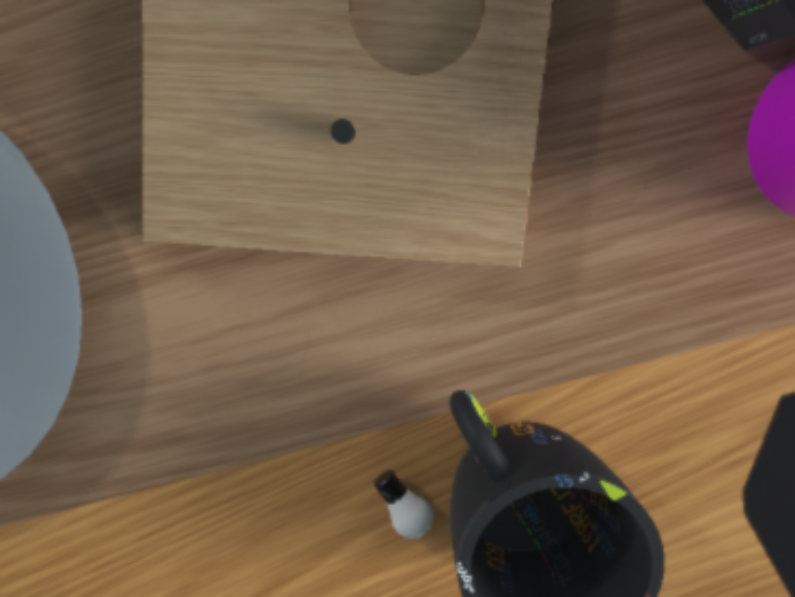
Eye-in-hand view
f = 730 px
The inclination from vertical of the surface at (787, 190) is 5 degrees.
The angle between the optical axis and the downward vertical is 11 degrees.
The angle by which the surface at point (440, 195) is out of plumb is 90 degrees.
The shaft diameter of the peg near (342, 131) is 9 mm.
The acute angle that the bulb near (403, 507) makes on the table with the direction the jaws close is 54 degrees.
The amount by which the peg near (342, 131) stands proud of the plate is 19 mm.
